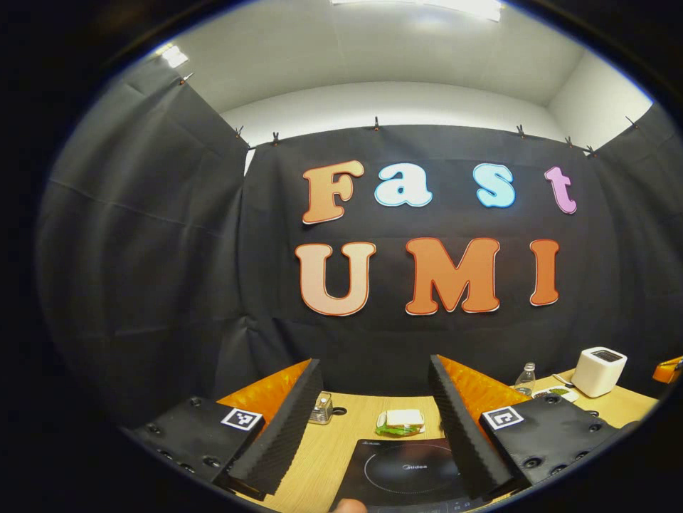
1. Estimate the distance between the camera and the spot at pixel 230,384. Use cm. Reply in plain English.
About 71.1 centimetres.
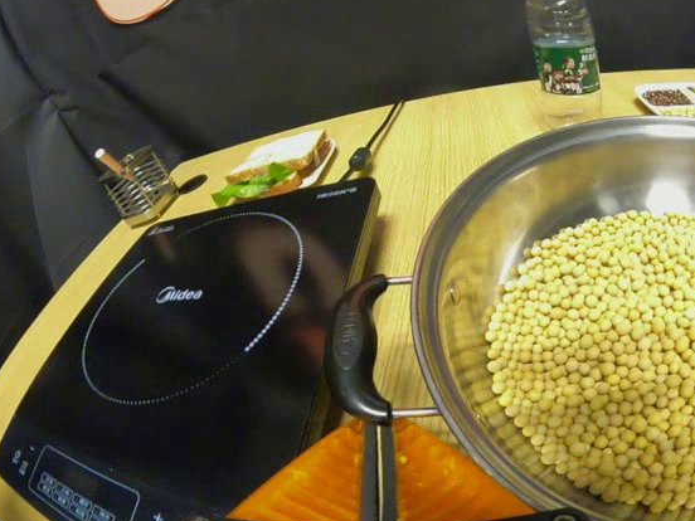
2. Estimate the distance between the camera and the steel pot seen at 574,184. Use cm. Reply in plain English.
About 22.9 centimetres.
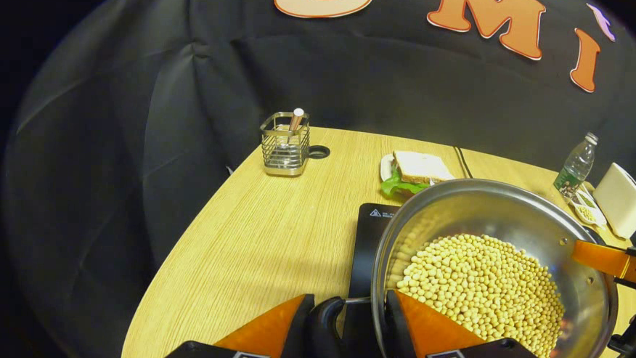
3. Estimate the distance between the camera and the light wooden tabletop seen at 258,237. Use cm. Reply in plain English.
About 29.5 centimetres.
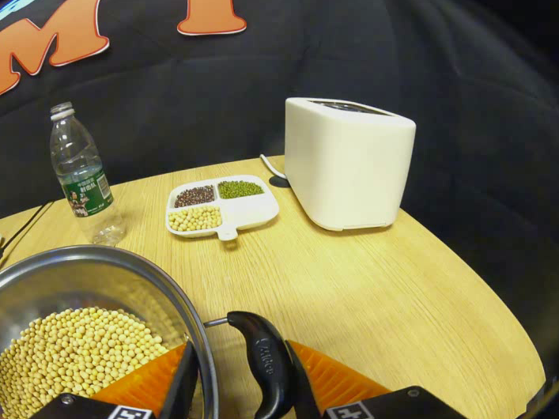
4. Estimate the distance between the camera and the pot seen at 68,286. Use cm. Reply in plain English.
About 16.1 centimetres.
